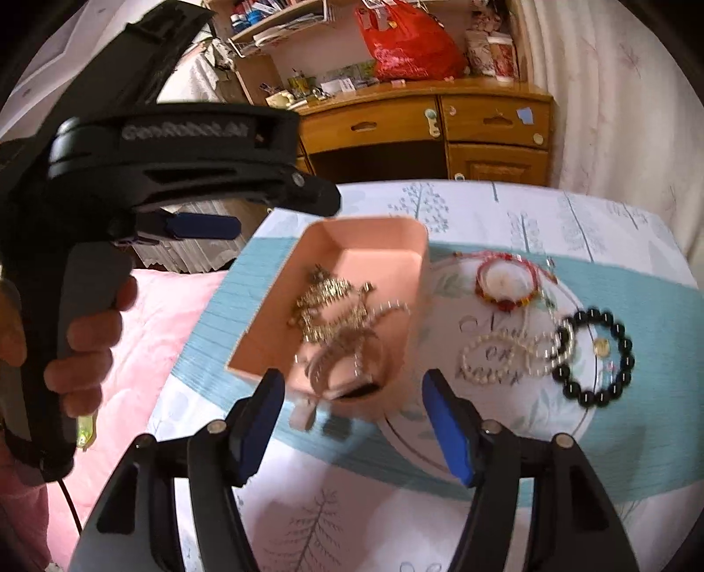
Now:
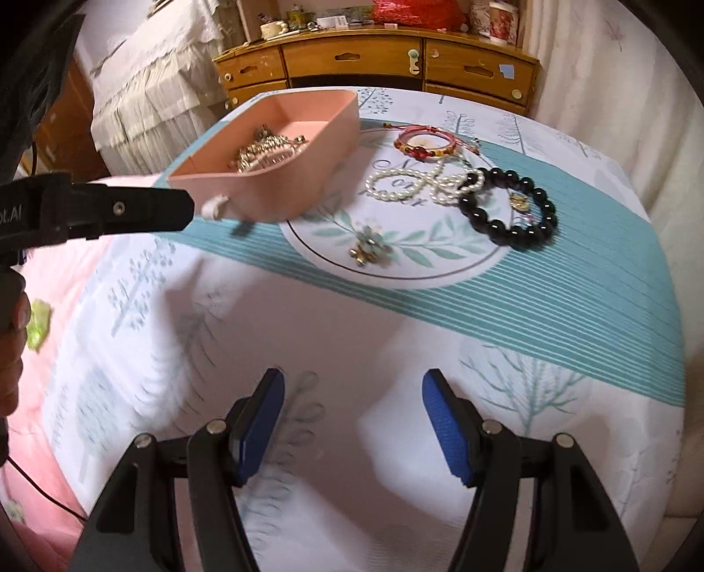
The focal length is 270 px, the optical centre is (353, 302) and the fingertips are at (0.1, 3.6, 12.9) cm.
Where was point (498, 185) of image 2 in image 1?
[581, 326]
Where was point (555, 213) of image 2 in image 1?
[631, 349]
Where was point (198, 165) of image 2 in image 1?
[257, 338]
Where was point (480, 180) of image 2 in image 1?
[571, 340]
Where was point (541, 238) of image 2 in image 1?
[620, 388]
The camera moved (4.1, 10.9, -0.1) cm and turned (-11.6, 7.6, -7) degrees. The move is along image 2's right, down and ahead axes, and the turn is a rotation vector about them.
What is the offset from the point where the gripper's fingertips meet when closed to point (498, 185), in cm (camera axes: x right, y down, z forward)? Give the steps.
Match in image 1: (581, 326)
Lens distortion: too large to triangulate
Depth ≈ 19.4 cm
Right of the camera ≈ 12.6 cm
Down from the camera ≈ -10.3 cm
From the fingertips = (right, down, depth) − fingertips = (12.6, -10.3, 19.4) − (0.1, 3.6, 12.9) = (12.5, -13.9, 6.5) cm
Between the fingers? no
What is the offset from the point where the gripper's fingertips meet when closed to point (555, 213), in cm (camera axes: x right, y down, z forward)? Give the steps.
Match in image 1: (631, 349)
Lens distortion: too large to triangulate
Depth ≈ 16.7 cm
Right of the camera ≈ 16.6 cm
Down from the camera ≈ -7.4 cm
From the fingertips = (right, down, depth) − fingertips = (16.6, -7.4, 16.7) − (0.1, 3.6, 12.9) = (16.5, -11.0, 3.8) cm
Between the fingers? no
